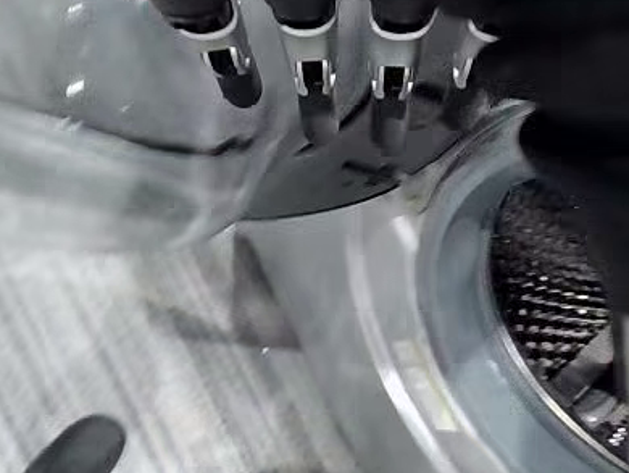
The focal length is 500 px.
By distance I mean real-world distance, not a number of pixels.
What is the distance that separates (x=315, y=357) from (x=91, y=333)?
0.253 m

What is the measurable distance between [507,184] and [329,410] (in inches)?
16.75

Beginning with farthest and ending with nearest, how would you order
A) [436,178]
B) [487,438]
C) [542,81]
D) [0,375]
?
1. [0,375]
2. [487,438]
3. [436,178]
4. [542,81]

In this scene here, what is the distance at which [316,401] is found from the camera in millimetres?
668

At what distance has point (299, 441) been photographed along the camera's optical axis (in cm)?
65.2

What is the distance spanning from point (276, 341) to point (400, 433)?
22.1 centimetres

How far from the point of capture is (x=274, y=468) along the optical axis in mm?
634

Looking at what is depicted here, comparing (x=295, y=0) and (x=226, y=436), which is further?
(x=226, y=436)

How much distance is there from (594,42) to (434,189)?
0.305 m

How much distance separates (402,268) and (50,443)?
1.355 ft

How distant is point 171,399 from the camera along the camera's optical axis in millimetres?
613

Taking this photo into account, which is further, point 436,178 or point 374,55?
point 436,178

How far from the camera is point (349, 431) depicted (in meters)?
0.620

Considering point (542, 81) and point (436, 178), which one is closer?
point (542, 81)

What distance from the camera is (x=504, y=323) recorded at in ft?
1.404

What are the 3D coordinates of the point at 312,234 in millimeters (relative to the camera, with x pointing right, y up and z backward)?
(-1, 2, -508)

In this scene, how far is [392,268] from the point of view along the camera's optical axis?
433 millimetres

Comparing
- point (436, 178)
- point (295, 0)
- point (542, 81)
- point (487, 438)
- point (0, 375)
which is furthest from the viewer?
point (0, 375)

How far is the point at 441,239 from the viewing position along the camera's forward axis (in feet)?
1.282

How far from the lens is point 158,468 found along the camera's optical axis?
59.2cm

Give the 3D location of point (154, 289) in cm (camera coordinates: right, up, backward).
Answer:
(-19.0, -6.3, -63.4)

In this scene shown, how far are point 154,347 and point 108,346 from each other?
0.047 metres

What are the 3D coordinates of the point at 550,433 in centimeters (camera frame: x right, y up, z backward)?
(19.9, -16.5, -41.5)
